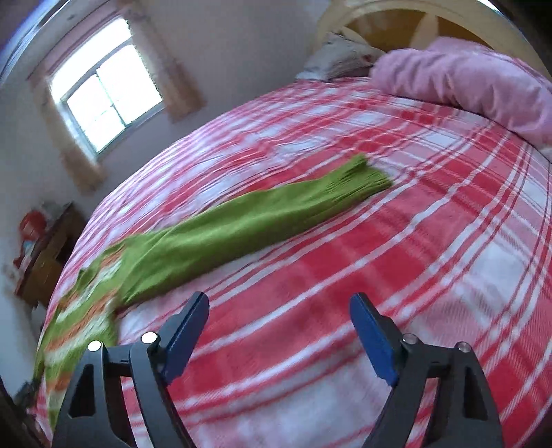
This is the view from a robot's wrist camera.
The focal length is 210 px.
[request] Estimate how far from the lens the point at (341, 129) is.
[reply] 0.341 metres
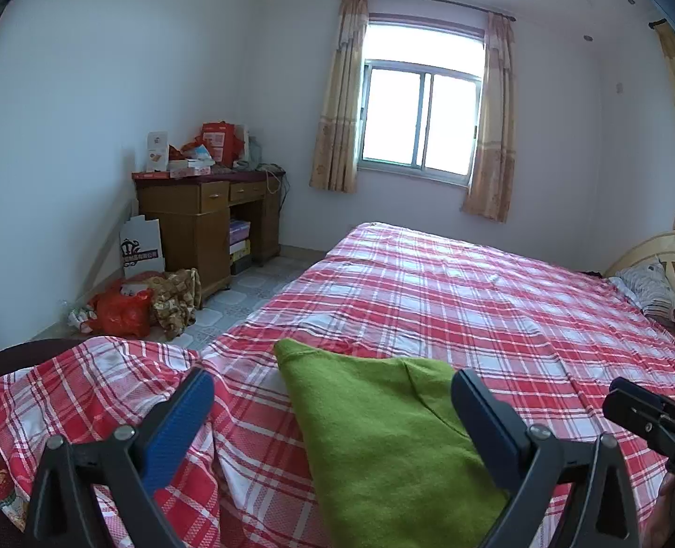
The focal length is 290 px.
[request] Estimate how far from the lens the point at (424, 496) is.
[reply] 0.179 metres
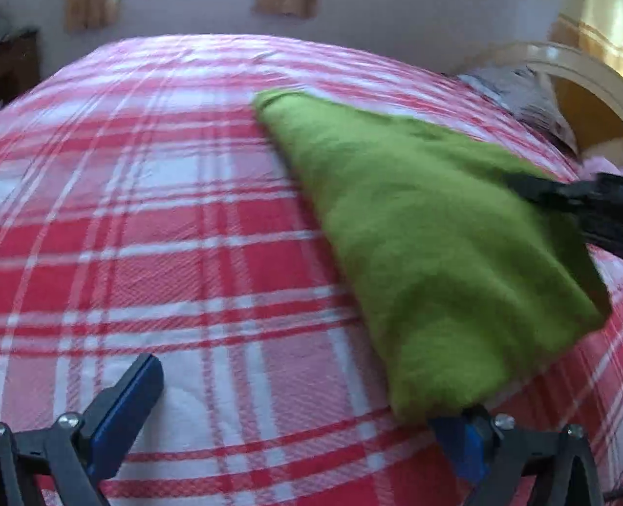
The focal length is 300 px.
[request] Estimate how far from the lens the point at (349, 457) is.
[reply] 0.091 metres
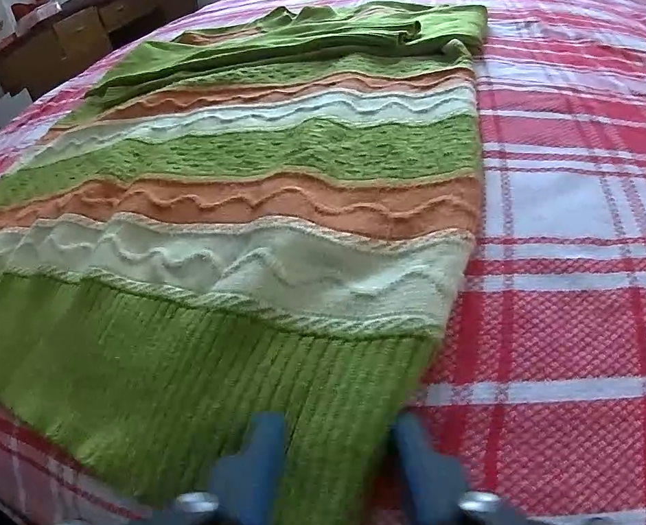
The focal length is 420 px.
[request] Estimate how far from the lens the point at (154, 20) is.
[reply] 1.883 metres
